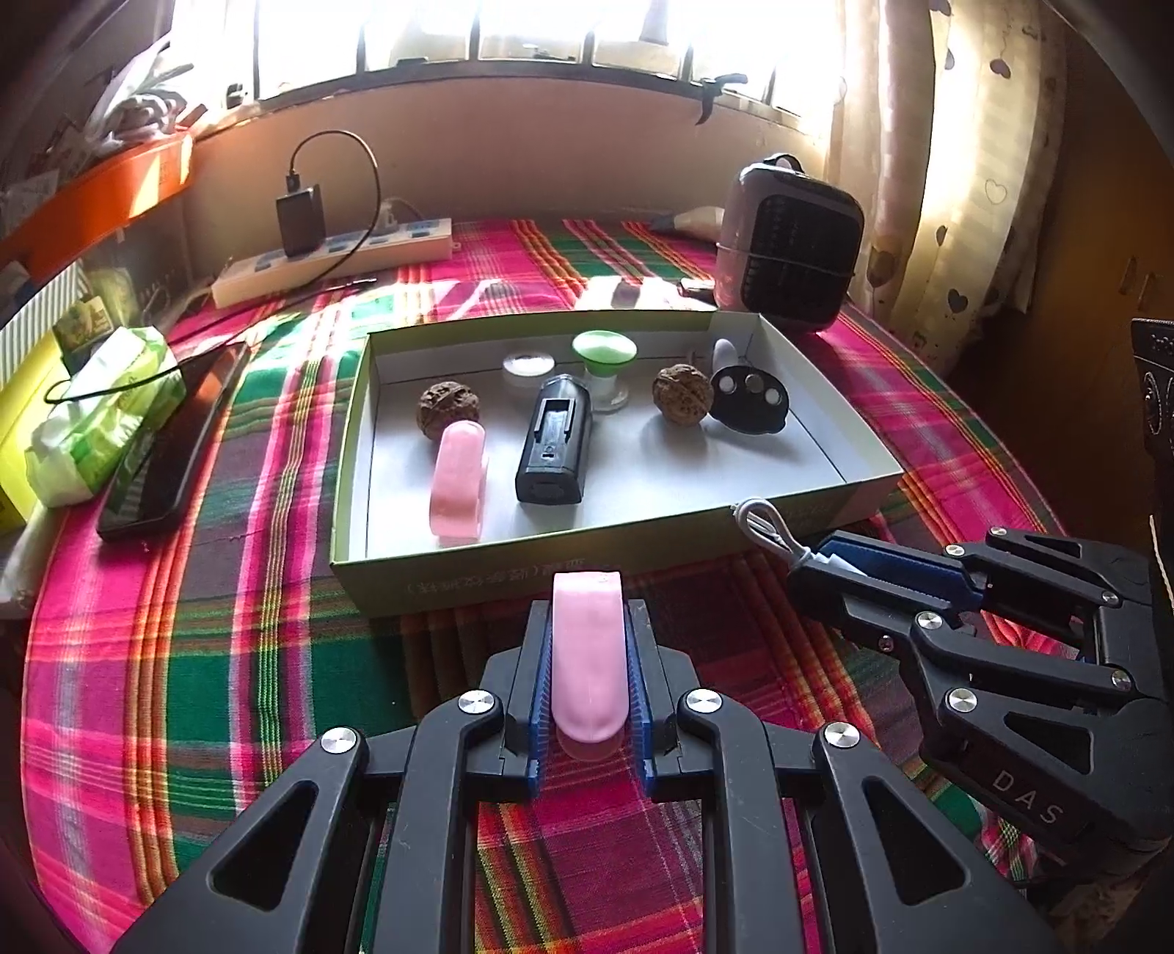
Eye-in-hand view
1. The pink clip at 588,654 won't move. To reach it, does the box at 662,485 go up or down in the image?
down
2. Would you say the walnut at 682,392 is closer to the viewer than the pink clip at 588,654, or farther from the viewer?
farther
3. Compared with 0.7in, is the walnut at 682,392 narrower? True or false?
false
